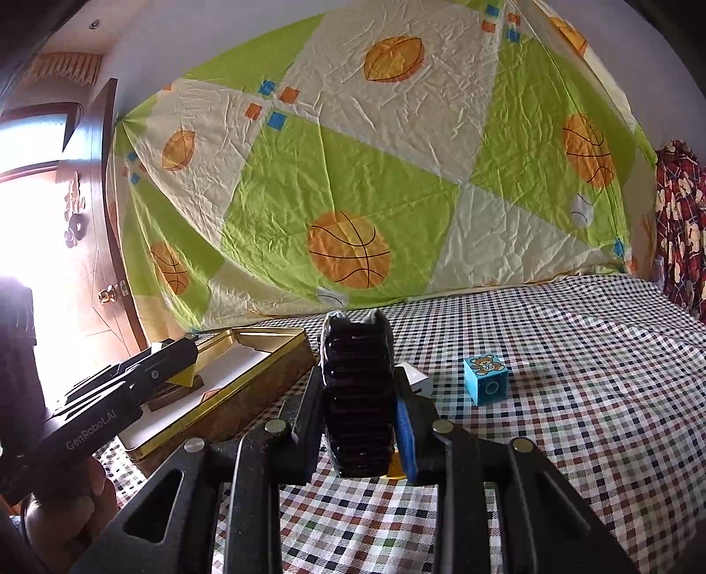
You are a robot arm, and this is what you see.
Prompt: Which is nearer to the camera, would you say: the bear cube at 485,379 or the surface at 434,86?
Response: the bear cube at 485,379

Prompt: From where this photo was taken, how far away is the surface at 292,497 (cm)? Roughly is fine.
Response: around 16cm

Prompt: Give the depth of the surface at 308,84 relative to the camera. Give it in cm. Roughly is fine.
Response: around 42cm

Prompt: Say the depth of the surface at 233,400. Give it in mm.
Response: around 249mm

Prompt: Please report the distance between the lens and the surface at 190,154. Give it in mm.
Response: around 511mm

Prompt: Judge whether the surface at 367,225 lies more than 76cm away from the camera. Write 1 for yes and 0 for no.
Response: 0

